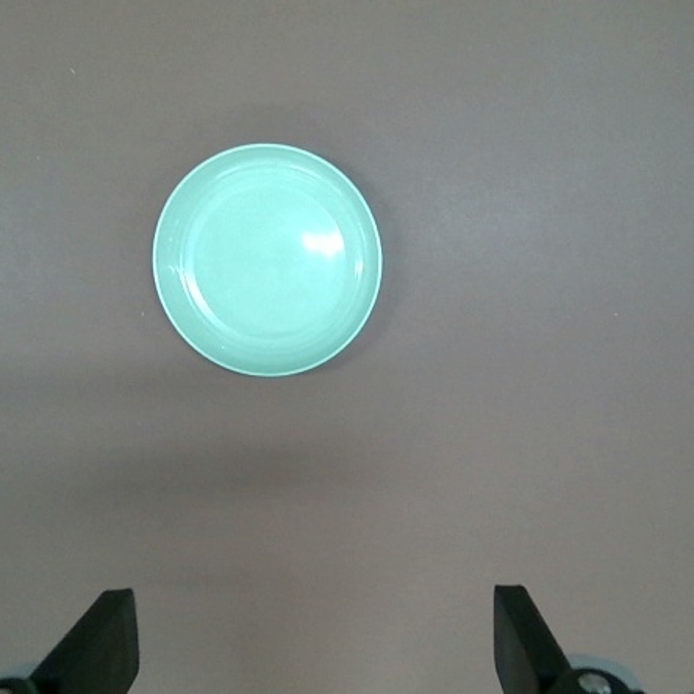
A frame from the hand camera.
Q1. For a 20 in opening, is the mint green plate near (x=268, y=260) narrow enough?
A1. yep

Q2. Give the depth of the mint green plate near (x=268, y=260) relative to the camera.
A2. Looks like 54.1 cm.

